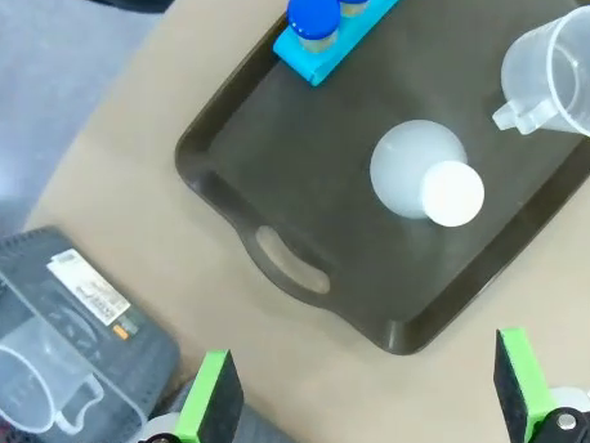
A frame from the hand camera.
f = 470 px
[request] Compute the depth of the surface at 407,334 in camera coordinates. I need it in inches.
[reply] about 16.6 inches
[request] Camera distance of the surface at 135,348 (inches)?
[reply] about 16.0 inches
[request] How far apart, point to point, are the surface at 135,348 and the surface at 76,313 (inches)?
[reply] about 2.6 inches
[request] which one closer to camera, the surface at 70,235 or the surface at 76,313?
[reply] the surface at 76,313
[request] What's the camera's distance to the surface at 460,120 (inches)?
[reply] about 15.1 inches
[request] camera to the surface at 262,278 distance pls
I need it in inches.
[reply] about 17.4 inches
[request] What distance is the surface at 260,218 from the camera at (inches)?
[reply] about 16.5 inches
[request] I'm wondering how far the surface at 407,334 is from the surface at 70,235. I need it in inches.
[reply] about 14.0 inches
